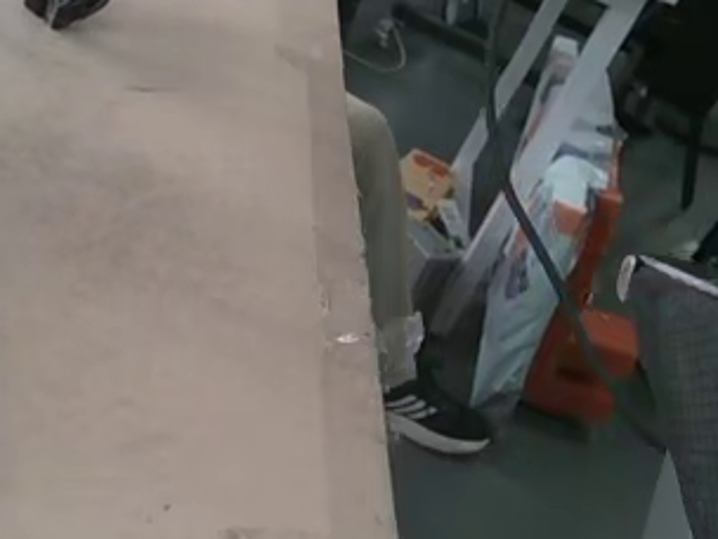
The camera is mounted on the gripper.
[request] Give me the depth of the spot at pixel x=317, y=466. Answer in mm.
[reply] 281 millimeters.
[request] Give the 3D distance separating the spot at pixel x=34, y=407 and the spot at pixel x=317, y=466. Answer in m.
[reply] 0.085 meters.
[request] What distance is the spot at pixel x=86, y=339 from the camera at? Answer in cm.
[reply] 28.2 centimeters.
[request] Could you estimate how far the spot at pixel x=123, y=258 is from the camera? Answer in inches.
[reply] 12.6 inches.
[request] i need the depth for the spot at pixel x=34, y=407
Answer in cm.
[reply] 25.1 centimeters.
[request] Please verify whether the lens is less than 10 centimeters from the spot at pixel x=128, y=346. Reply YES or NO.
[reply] NO.
